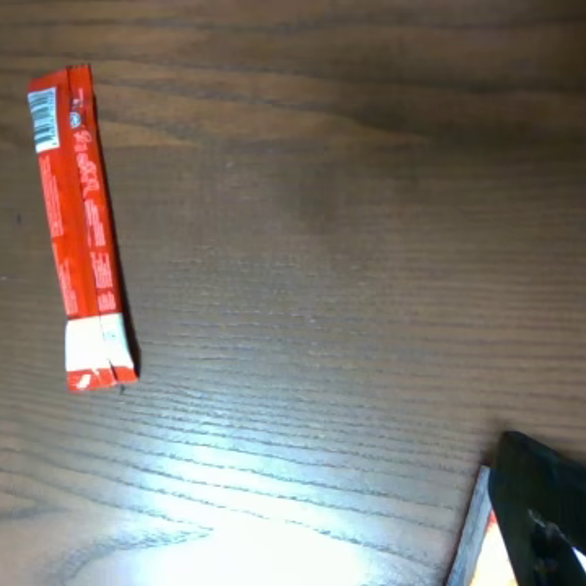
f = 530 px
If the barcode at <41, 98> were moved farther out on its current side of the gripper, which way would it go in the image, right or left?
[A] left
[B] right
A
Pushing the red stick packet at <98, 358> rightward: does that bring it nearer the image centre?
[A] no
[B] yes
B
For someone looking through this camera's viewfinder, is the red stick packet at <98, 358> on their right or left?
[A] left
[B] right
A
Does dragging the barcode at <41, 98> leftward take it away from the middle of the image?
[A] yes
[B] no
A
